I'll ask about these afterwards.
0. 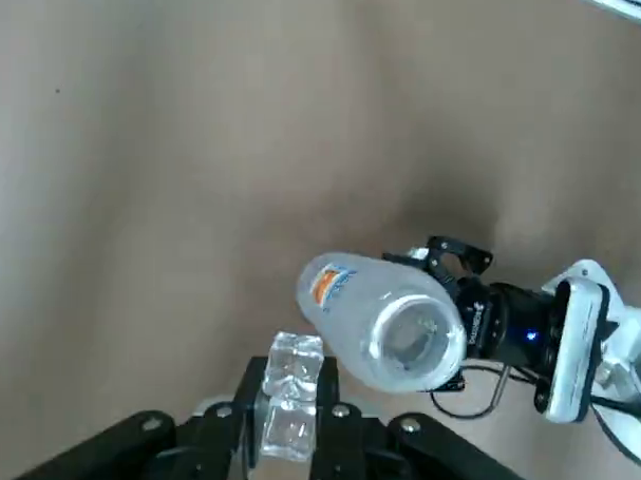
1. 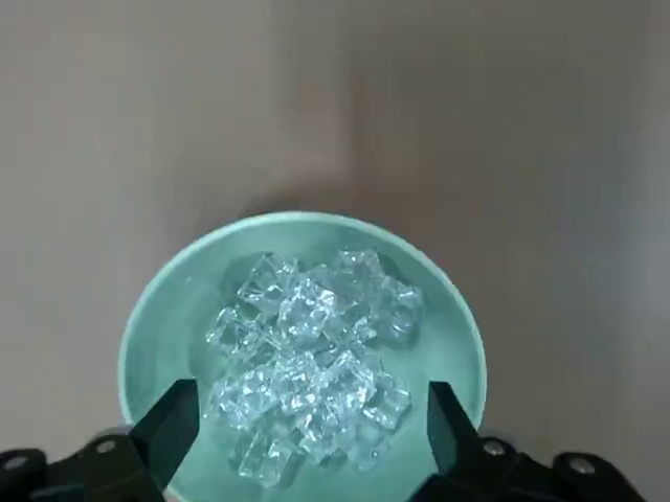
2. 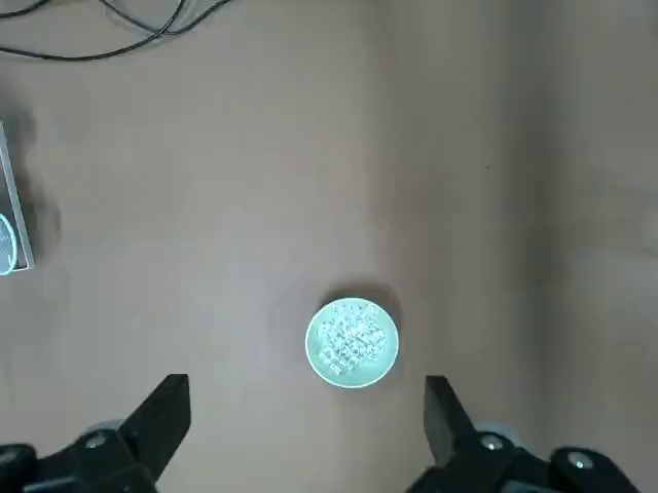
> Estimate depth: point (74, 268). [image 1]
192 mm or so.
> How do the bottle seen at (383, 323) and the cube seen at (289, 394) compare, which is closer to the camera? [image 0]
Should be the cube.
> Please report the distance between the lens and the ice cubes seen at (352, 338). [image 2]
The depth is 611 mm.
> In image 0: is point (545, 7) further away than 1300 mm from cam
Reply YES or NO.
NO
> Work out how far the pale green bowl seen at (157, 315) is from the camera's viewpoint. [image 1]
It's roughly 150 mm from the lens.
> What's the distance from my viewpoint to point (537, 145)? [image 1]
Close to 185 mm.
